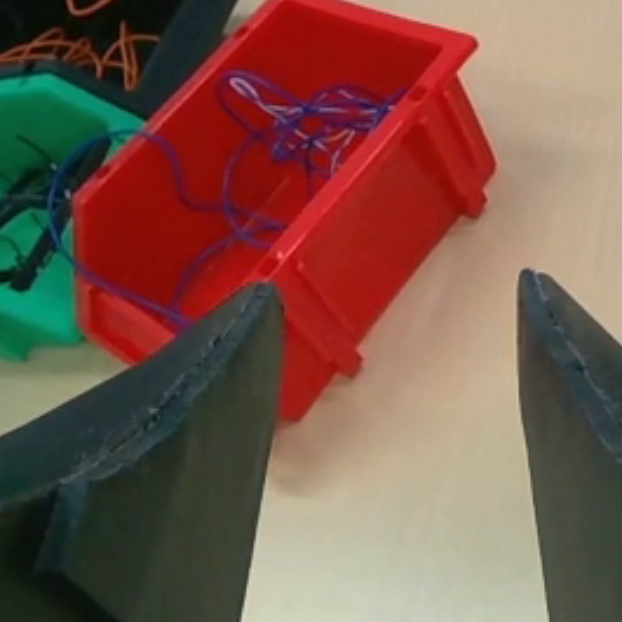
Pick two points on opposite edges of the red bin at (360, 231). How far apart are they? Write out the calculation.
Actual span ≈ 12.9 cm
Opposite edges: (170, 101), (403, 283)
Span in the image = sqrt((403 - 170)^2 + (283 - 101)^2) = 296 px
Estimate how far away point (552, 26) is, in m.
0.473
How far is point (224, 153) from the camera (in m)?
0.429
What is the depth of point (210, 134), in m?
0.421
